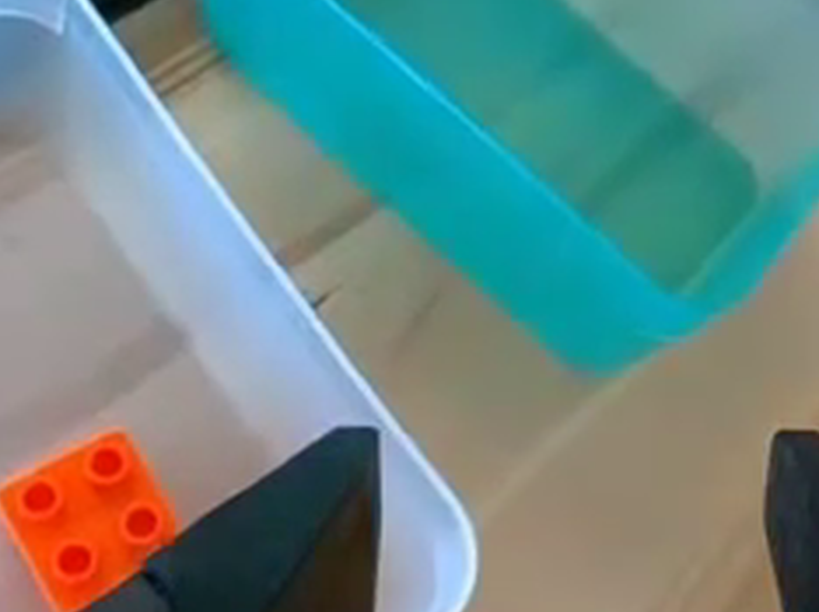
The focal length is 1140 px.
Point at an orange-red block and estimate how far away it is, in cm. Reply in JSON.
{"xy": [89, 522], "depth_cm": 25.3}
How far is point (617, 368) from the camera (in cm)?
33.5
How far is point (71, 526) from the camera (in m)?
0.252
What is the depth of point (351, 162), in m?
0.334
